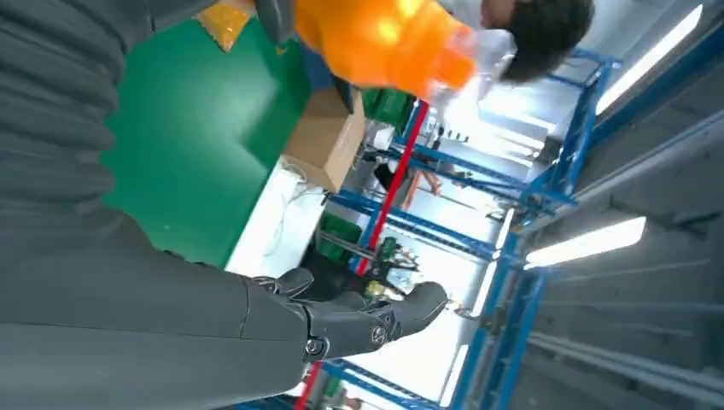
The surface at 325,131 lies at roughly 0.874 m from the camera.
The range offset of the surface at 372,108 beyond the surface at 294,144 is 1.865 m.
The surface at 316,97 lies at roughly 0.900 m from the camera.
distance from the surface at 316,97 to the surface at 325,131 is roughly 0.095 m
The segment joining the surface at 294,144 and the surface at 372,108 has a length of 1.969 m.
